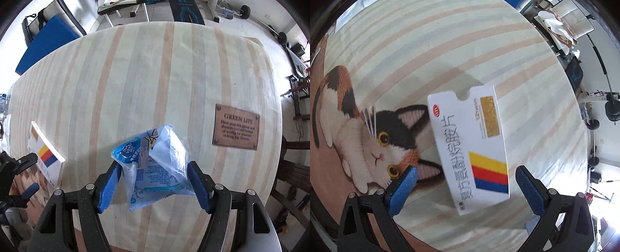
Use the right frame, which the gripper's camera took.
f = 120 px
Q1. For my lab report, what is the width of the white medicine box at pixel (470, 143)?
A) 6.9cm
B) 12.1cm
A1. A

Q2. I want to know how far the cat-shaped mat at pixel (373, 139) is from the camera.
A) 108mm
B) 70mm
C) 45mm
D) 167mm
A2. A

